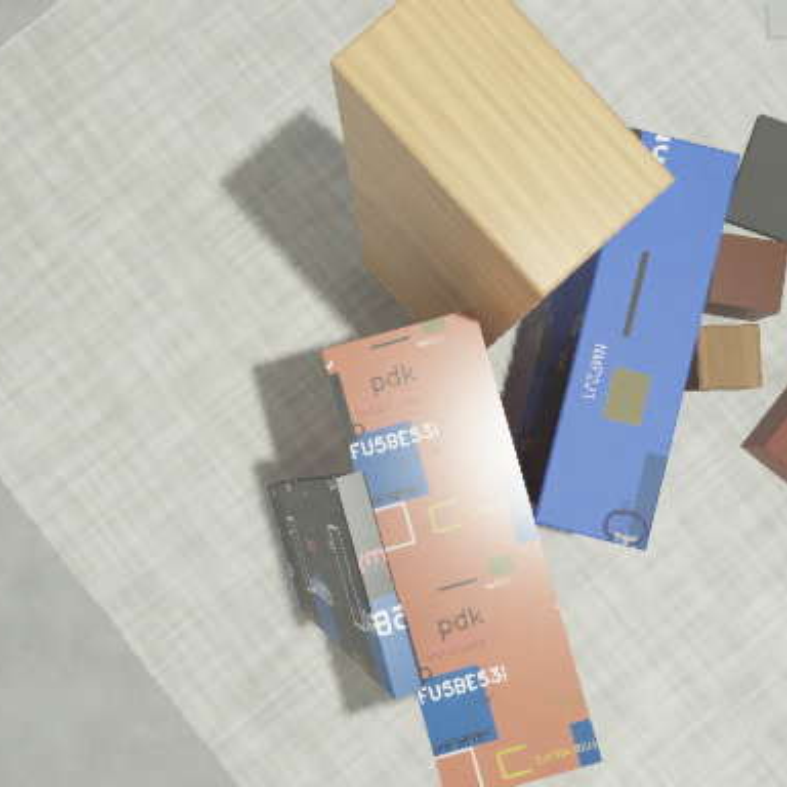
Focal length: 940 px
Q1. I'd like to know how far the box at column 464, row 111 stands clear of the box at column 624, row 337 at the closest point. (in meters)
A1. roughly 0.011m

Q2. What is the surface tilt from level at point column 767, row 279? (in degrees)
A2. roughly 0°

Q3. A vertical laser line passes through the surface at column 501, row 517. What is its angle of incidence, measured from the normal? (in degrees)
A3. roughly 0°

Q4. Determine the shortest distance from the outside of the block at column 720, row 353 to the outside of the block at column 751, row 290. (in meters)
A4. roughly 0.005m

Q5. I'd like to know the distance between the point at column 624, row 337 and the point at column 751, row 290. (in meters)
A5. roughly 0.105m

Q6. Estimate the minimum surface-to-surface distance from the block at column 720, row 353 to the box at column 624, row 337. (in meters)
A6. roughly 0.020m

